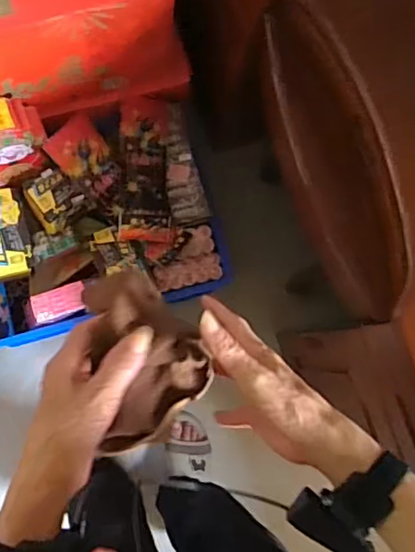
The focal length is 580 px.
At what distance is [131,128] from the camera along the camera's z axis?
1.107 m

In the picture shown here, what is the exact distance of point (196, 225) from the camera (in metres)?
1.153

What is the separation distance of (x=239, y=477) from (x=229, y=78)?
2.773 ft

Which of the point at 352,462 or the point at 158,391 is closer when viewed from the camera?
the point at 352,462

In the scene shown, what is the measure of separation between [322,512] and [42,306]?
68.5 cm

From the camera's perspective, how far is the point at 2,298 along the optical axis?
119.3cm

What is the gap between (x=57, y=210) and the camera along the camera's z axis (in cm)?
106.9

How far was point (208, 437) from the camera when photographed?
51.65 inches

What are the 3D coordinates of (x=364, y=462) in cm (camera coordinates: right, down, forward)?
(11.5, 14.2, 46.1)

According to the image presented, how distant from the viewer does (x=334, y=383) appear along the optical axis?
104.0 cm

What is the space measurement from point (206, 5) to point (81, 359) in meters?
0.936

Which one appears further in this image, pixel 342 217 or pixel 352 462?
pixel 342 217

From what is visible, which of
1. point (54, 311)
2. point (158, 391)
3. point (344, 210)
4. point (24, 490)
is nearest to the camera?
point (24, 490)

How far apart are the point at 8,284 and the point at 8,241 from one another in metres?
0.153

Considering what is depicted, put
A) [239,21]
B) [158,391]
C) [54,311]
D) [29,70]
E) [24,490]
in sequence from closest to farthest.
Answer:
[24,490], [158,391], [29,70], [54,311], [239,21]

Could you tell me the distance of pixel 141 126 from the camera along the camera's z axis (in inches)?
43.71

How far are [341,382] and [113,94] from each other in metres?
0.658

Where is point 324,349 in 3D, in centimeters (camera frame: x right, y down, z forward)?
(19.7, 12.9, 105.6)

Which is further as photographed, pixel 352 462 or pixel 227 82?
pixel 227 82

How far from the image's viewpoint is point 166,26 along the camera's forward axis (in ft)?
3.306

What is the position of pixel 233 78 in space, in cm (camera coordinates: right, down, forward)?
(4.6, -40.3, 121.3)

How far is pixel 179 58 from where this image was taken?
111.4 centimetres

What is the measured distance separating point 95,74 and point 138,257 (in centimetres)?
34.1
